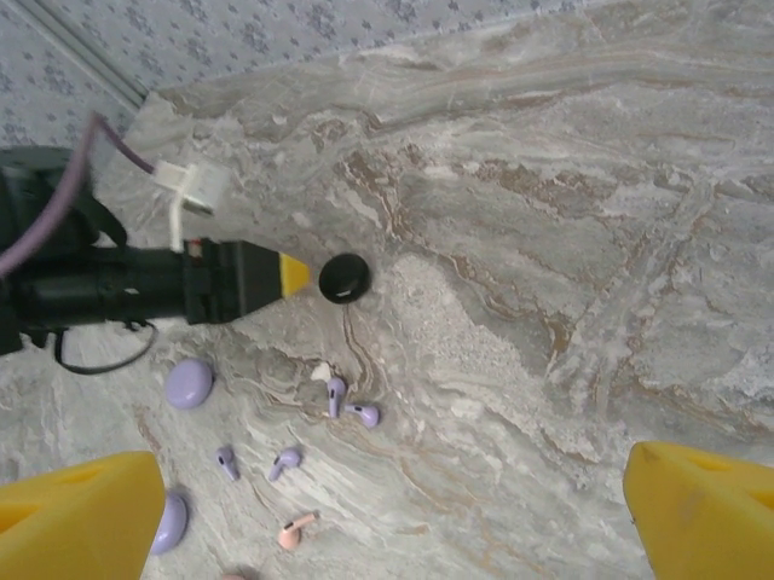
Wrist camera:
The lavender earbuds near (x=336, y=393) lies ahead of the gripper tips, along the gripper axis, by 0.246m.
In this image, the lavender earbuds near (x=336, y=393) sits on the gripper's left.
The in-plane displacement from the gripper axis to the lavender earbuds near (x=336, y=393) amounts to 0.043m left and 0.170m down.
